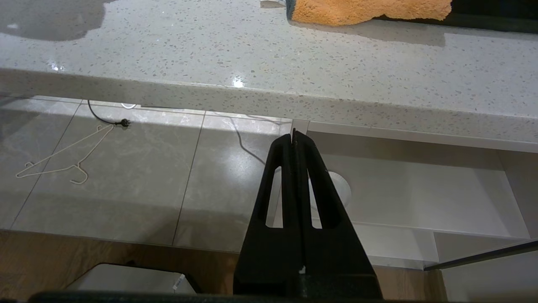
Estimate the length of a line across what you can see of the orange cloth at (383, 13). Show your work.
Actual size ≈ 16.6 cm
Opposite edges: (292, 13), (449, 13)
Size in the image = 449 - 292 = 157 px
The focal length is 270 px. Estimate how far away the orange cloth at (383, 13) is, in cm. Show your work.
Depth = focal length · actual size / size in the image = 270 · 16.6 / 157 = 28.5 cm
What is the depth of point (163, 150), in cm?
123.3
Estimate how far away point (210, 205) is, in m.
1.13
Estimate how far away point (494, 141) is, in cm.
27.8
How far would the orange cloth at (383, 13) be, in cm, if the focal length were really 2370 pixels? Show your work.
Depth = focal length · actual size / size in the image = 2370 · 16.6 / 157 = 250.6 cm
